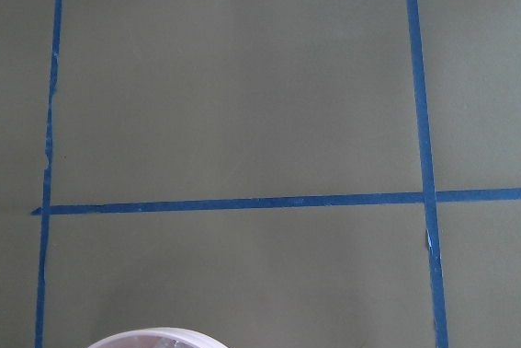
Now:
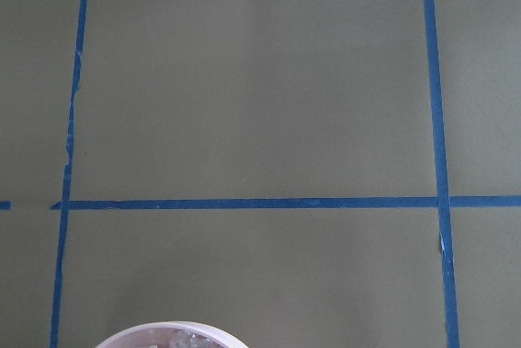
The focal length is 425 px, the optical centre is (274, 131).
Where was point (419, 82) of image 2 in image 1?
[402, 75]
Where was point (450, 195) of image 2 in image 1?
[436, 190]
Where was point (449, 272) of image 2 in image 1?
[437, 269]
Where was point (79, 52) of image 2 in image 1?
[55, 53]
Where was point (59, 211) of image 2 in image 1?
[39, 216]
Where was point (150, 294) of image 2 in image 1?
[134, 299]
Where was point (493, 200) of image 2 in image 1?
[480, 194]
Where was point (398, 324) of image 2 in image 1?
[386, 323]
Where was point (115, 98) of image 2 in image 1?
[93, 100]
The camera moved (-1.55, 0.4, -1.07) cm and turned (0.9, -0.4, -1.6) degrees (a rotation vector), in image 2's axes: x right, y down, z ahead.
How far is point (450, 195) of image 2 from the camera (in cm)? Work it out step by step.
Same point in image 1: (436, 190)
Lens distortion: small
With the camera's turn undone = (436, 190) rotated by (-0.9, 0.4, 1.6) degrees = (438, 202)
Shift in x = 438 - 450 = -12 px
Pixels from centre = 438 - 274 = 164 px
Depth = (focal length * move right - pixels from centre * move ahead) / shift = (425 * (-1.55) - 164 * (-1.07)) / (-12) = (-658.75 - (-175.48)) / (-12) = -483.27 / (-12) = 40.3 cm
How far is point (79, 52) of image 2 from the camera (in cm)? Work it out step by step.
Same point in image 1: (55, 53)
Lens distortion: small
With the camera's turn undone = (55, 53) rotated by (-0.9, 0.4, 1.6) degrees = (62, 54)
Shift in x = 62 - 79 = -17 px
Pixels from centre = 62 - 274 = -212 px
Depth = (focal length * move right - pixels from centre * move ahead) / shift = (425 * (-1.55) - (-212) * (-1.07)) / (-17) = (-658.75 - 226.84) / (-17) = -885.59 / (-17) = 52.1 cm
